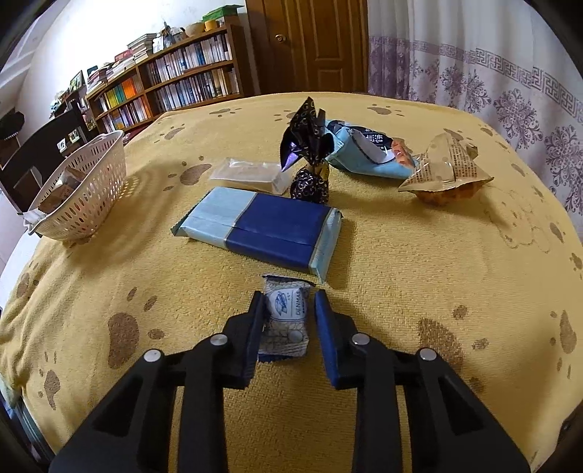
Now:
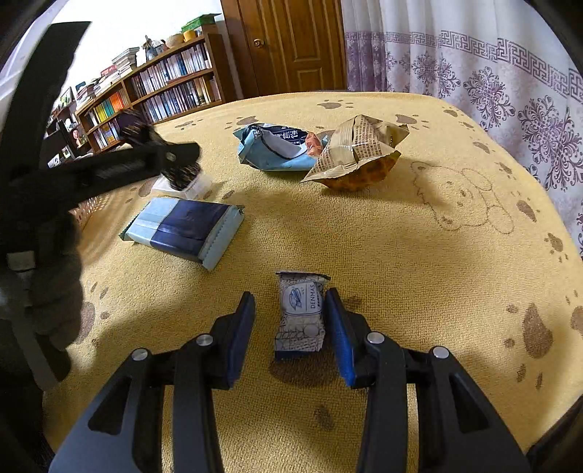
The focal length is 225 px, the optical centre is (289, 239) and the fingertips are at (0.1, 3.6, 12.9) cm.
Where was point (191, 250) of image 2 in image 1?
[299, 256]
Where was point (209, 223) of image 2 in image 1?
[315, 226]
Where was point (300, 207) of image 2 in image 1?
[398, 216]
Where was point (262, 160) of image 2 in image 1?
[353, 161]
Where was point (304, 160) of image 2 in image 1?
[398, 168]
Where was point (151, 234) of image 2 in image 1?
[226, 232]
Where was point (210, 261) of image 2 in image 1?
[321, 270]
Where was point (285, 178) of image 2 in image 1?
[370, 183]
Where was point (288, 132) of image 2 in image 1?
[372, 135]
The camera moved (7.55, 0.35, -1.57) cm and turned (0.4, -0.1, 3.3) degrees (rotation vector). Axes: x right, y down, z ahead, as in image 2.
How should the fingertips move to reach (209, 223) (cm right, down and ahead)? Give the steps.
Match in image 1: (315, 226)
Lens distortion: small
Corrected for the turn = (315, 226) rotated by (-0.4, 0.1, -3.3) degrees = (315, 226)
Disparity in x = 315 − 209 = 106 px
Pixels from centre = 315 − 289 = 26 px
Depth = (focal length × move right − pixels from centre × move ahead) / disparity = (225 × 7.55 − 26 × (-1.57)) / 106 = (1698.75 − (-40.82)) / 106 = 1739.57 / 106 = 16.4 cm
Right of the camera ≈ -6.1 cm
Down from the camera ≈ -1.2 cm
From the fingertips = (right, down, depth) − fingertips = (-6.1, -1.2, 16.4) − (0.1, 3.6, 12.9) = (-6.2, -4.8, 3.5) cm
Between the fingers? no
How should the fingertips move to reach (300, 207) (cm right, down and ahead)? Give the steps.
Match in image 1: (398, 216)
Lens distortion: too large to triangulate
Estimated depth ≈ 17.8 cm
Right of the camera = (x − centre x) × depth / focal length = (300 − 289) × 17.8 / 225 = 0.9 cm
Down from the camera = (y − centre y) × depth / focal length = (207 − 239) × 17.8 / 225 = -2.5 cm
From the fingertips = (right, down, depth) − fingertips = (0.9, -2.5, 17.8) − (0.1, 3.6, 12.9) = (0.8, -6.1, 4.9) cm
Between the fingers? no
